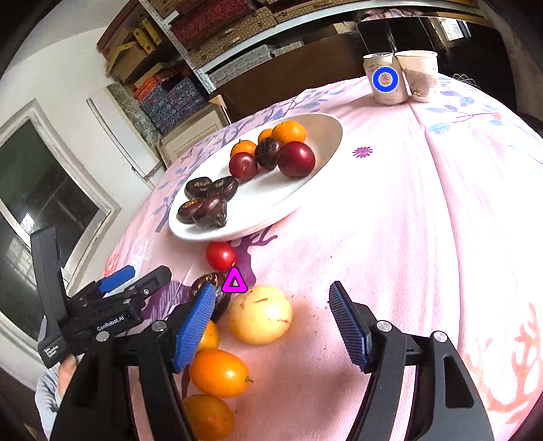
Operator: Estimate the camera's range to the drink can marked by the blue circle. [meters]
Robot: 0.228 m.
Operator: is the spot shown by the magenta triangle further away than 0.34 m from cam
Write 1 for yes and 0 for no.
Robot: 0
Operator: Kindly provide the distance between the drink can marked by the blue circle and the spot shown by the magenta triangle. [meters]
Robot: 0.356 m.
